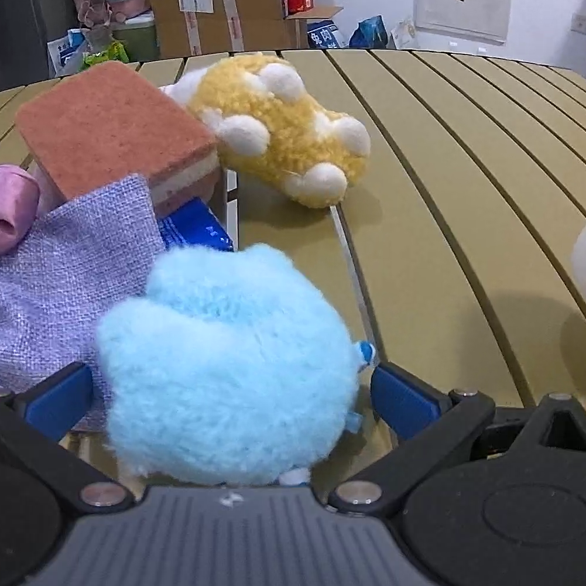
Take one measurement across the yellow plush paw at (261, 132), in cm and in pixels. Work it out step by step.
Real size: about 5.6 cm
Edges: (230, 170), (303, 82)
Size in pixels = sqrt((303 - 230)^2 + (170 - 82)^2) = 114 px
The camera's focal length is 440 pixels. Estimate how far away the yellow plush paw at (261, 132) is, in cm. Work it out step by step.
Depth = focal length * real size / size in pixels = 440 * 5.6 / 114 = 21.6 cm
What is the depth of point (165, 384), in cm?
11.6
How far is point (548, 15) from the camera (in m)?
1.304
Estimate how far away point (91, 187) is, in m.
0.174
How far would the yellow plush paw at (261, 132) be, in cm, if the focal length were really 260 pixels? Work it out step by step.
Depth = focal length * real size / size in pixels = 260 * 5.6 / 114 = 12.8 cm
